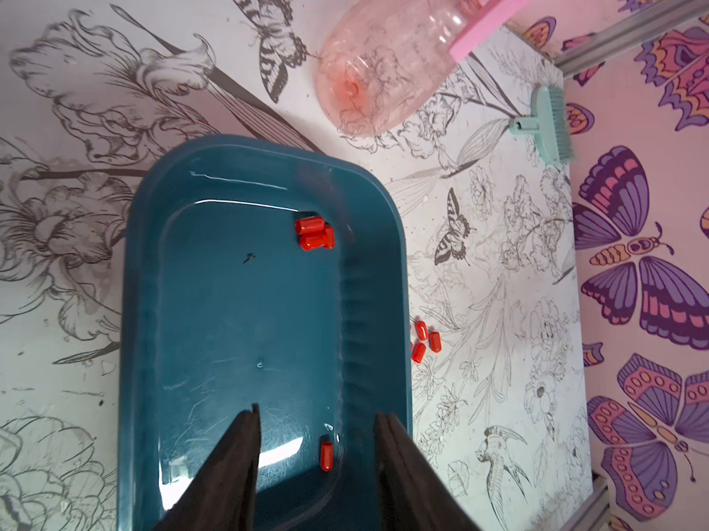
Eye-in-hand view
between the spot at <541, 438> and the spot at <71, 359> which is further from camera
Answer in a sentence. As for the spot at <541, 438> and the spot at <71, 359>, the farther away is the spot at <541, 438>.
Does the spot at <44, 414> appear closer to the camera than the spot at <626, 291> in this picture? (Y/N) Y.
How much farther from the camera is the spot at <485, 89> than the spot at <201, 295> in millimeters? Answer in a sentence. Subtracting the depth of the spot at <201, 295> from that of the spot at <485, 89> gives 227 mm.
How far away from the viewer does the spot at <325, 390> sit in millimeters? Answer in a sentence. Measured from the camera, the spot at <325, 390> is 237 mm away.
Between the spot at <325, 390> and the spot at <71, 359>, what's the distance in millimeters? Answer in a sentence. A straight line from the spot at <325, 390> to the spot at <71, 359> would be 164 mm long.
